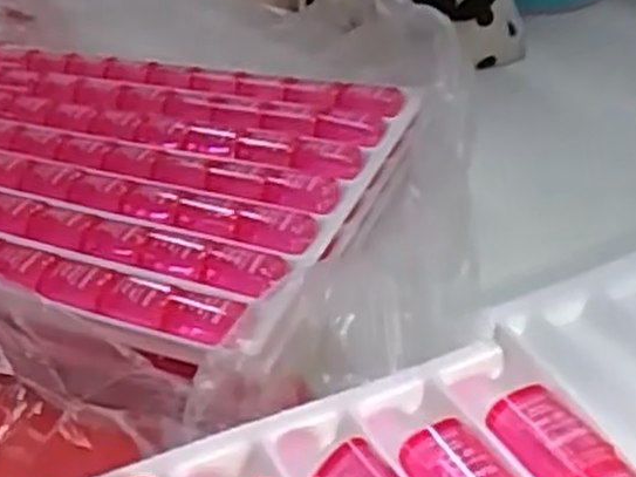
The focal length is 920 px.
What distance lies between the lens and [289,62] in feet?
2.50

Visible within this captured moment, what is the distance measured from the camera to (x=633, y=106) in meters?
0.82

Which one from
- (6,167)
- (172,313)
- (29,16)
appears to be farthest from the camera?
(29,16)

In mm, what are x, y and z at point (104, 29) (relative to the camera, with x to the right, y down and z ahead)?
(-188, -184, 785)

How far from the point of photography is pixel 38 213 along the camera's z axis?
22.02 inches

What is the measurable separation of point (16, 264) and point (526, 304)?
28.7 cm

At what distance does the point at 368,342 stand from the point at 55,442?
180 millimetres

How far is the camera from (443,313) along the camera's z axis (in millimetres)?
516

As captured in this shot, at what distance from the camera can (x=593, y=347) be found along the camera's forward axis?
0.51 meters

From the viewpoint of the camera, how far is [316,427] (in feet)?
1.31

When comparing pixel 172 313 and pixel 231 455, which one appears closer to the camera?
pixel 231 455

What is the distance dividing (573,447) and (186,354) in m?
0.20

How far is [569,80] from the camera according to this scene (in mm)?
828

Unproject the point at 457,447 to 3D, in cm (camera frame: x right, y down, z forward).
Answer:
(5.3, 8.0, 37.2)

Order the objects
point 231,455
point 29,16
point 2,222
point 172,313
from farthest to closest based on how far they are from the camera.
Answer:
point 29,16, point 2,222, point 172,313, point 231,455

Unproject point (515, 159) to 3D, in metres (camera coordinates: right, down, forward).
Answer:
(0.168, -0.069, 0.819)

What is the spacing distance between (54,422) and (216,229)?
6.24 inches

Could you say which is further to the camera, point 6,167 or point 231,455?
point 6,167

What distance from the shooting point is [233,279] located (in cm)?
49.4

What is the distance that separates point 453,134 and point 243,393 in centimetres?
19.3

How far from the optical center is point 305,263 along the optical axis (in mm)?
502

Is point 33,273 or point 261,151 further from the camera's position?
point 261,151

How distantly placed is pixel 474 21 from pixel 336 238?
30.0 centimetres
